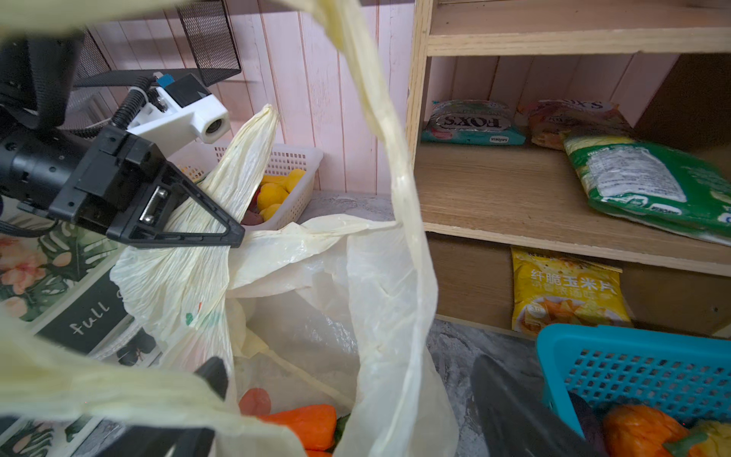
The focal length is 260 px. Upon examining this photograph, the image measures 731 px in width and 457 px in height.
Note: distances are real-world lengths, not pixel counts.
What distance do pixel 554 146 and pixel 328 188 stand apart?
1.500ft

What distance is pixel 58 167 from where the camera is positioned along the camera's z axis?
17.4cm

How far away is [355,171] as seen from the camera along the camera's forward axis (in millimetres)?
617

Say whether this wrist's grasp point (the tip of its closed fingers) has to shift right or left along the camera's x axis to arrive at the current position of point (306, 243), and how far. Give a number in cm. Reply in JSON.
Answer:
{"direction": "left", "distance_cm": 3.5}

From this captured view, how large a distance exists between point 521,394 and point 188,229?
0.24 metres

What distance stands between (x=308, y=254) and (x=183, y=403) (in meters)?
0.15

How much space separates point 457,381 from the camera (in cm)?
31.3

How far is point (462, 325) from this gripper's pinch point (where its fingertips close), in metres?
0.33

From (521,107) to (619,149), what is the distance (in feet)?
0.74

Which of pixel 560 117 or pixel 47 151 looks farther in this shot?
pixel 560 117

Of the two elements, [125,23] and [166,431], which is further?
[125,23]

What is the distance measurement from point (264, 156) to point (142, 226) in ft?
0.35

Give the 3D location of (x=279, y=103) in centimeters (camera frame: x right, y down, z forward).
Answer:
(-15.1, -25.0, 56.3)

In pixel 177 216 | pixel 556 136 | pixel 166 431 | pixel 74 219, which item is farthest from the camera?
pixel 556 136

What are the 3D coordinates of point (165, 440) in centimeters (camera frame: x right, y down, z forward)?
(-4.5, 5.0, 6.3)

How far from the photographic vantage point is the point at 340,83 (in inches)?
20.17

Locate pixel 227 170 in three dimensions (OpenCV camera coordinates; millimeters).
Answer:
(-108, -45, 230)

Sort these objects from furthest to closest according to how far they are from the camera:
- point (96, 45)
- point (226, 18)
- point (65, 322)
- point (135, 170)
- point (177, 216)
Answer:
point (96, 45), point (226, 18), point (65, 322), point (177, 216), point (135, 170)

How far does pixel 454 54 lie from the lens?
6.67 inches

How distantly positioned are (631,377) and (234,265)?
0.39 metres

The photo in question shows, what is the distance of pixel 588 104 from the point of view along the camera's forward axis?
39.2 cm

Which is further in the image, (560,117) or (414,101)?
(560,117)

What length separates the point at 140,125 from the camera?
203 mm

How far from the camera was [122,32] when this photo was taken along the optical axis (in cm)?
54.5

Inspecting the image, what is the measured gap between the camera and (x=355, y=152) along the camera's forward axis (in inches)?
23.19

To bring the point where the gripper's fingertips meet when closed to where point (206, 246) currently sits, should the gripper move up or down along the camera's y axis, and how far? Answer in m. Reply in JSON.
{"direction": "up", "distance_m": 0.033}

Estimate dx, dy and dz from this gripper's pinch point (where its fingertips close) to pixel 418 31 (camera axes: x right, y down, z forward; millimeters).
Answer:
(48, -169, 72)
